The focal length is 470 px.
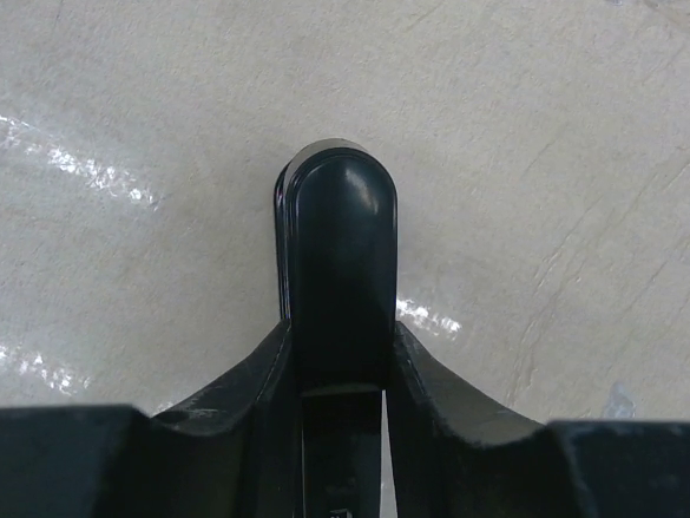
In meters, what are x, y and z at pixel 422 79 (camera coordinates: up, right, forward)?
(0.070, 0.030, 0.182)

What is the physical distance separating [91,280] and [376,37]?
13.8cm

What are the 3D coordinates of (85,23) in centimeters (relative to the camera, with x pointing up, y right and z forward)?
(8.1, -8.9, 16.1)

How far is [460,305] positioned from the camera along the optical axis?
0.615ft

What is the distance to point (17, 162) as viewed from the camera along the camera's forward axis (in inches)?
6.25

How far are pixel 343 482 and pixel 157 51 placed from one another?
0.512ft

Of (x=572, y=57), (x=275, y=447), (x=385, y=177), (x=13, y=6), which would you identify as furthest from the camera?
(x=572, y=57)

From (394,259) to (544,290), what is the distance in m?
0.107

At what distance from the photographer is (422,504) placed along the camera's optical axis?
0.061 m

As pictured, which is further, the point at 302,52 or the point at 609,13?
the point at 609,13

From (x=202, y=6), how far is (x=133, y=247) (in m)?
0.089

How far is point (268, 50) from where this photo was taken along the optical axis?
0.172 m

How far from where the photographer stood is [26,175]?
0.159m

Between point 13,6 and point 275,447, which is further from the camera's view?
point 13,6

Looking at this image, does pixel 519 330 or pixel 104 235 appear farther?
pixel 519 330

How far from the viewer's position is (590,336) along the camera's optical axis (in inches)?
7.79

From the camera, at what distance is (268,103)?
17.2cm

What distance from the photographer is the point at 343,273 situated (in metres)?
0.112

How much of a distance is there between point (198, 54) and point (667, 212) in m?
0.205

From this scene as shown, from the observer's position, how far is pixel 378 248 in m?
0.111

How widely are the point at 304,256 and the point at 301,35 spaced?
0.104m

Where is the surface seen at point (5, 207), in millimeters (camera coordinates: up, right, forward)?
(18, -116, 159)

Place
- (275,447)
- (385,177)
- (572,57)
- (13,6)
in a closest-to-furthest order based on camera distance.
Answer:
(275,447) < (385,177) < (13,6) < (572,57)
